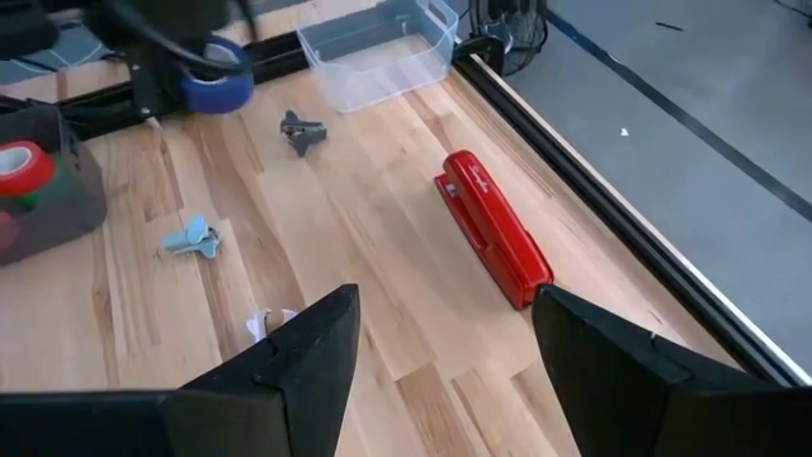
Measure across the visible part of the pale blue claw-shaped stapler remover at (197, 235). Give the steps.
Physical size ~ 4.7 cm
Edges: (174, 232), (220, 239)
Size in pixels = sqrt((220 - 174)**2 + (239 - 232)**2) = 47 px
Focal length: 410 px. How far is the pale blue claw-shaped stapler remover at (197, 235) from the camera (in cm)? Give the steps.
Distance from the camera = focal length * physical size / size in pixels = 410 * 4.7 / 47 = 41.0 cm
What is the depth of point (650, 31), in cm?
215.5
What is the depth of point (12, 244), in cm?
42.5
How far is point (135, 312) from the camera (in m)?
0.403
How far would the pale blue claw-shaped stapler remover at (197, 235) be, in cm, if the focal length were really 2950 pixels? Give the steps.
Distance from the camera = focal length * physical size / size in pixels = 2950 * 4.7 / 47 = 295.0 cm
